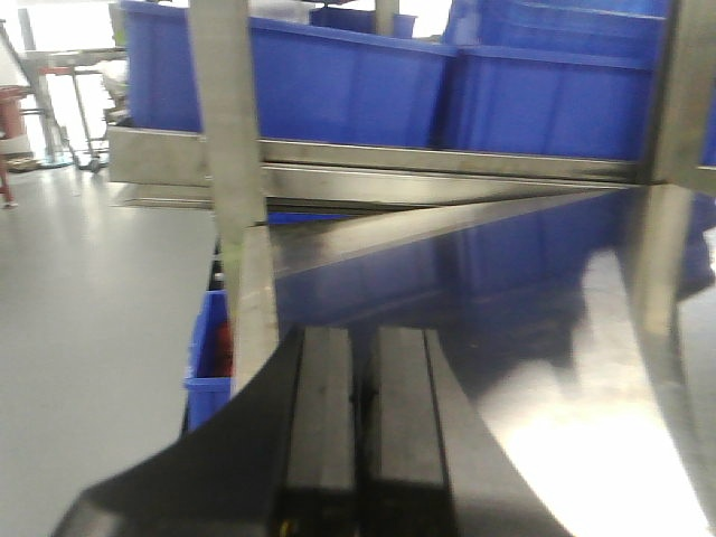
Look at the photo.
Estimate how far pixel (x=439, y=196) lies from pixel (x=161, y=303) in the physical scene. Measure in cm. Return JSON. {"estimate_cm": 160.3}
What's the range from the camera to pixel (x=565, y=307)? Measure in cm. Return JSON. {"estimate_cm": 45.3}
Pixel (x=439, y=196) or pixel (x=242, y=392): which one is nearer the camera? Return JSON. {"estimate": "pixel (x=242, y=392)"}
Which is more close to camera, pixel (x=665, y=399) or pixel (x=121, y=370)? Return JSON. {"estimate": "pixel (x=665, y=399)"}
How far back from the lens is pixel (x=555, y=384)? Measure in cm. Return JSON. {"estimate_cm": 35.6}
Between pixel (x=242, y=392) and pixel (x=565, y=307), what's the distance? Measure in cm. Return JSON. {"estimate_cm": 41.2}
